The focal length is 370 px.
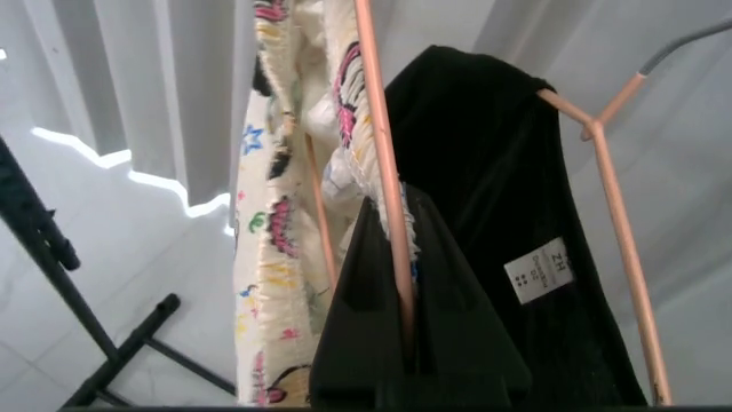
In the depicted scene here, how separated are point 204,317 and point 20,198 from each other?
65.4 cm

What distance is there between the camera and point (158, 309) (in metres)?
1.021

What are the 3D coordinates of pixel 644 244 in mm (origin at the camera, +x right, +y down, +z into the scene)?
(456, 62, 586)

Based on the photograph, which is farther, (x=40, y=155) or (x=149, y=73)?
(x=40, y=155)

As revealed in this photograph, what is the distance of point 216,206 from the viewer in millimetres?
1215

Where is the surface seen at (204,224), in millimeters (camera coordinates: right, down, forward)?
(-529, 63, 1223)

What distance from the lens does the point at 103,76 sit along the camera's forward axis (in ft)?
3.493

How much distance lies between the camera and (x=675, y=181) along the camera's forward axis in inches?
20.20

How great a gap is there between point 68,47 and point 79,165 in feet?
1.323

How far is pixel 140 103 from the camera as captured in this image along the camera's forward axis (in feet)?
3.428

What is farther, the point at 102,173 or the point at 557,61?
the point at 102,173

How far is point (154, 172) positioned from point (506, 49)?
3.822ft

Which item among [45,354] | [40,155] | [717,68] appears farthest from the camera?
[40,155]

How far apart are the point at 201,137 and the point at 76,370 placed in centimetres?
66.8

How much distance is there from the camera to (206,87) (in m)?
0.883

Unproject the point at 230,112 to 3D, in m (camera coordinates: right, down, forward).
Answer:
(-0.336, -0.237, 0.932)

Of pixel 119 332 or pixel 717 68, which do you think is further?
pixel 119 332

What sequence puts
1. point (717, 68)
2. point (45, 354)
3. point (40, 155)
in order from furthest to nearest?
point (40, 155) → point (45, 354) → point (717, 68)

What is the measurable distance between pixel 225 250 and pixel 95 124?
599mm

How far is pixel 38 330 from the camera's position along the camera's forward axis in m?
0.931

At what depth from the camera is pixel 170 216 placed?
1214mm

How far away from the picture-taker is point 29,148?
1230 millimetres

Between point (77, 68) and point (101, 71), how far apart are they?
72mm
